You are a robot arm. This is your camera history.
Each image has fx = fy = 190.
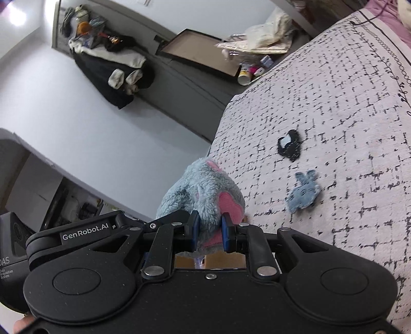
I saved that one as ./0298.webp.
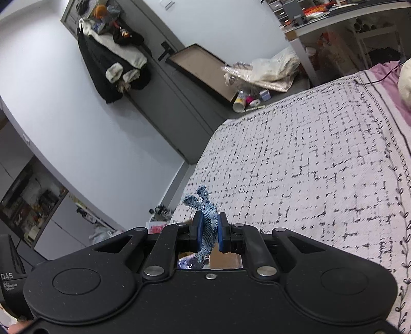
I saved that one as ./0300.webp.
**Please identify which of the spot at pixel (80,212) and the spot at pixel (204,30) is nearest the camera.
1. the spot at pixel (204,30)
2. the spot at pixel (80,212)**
1. the spot at pixel (204,30)

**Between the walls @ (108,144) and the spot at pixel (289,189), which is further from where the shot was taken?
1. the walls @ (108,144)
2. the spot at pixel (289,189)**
1. the walls @ (108,144)

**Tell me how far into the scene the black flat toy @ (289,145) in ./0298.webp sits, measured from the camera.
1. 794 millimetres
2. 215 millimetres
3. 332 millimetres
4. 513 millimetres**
3. 332 millimetres

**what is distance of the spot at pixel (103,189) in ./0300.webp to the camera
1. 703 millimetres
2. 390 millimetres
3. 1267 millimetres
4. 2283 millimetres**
3. 1267 millimetres

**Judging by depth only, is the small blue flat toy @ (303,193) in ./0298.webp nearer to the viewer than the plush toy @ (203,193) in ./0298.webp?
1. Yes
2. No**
2. No

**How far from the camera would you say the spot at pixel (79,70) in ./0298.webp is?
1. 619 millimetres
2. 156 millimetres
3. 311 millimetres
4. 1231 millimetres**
4. 1231 millimetres

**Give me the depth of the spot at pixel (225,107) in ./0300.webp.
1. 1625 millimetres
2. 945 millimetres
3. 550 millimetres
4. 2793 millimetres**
2. 945 millimetres

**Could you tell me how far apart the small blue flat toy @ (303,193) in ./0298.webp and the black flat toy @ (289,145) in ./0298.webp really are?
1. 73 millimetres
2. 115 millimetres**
2. 115 millimetres

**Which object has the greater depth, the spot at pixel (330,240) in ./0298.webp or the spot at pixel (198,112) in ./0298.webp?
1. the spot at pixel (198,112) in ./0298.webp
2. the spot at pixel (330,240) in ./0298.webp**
1. the spot at pixel (198,112) in ./0298.webp

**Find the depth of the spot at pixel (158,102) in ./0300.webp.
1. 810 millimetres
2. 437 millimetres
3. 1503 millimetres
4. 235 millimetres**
3. 1503 millimetres

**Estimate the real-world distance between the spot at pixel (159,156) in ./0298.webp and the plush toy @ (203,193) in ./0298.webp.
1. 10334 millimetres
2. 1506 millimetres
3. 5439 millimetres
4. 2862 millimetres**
2. 1506 millimetres

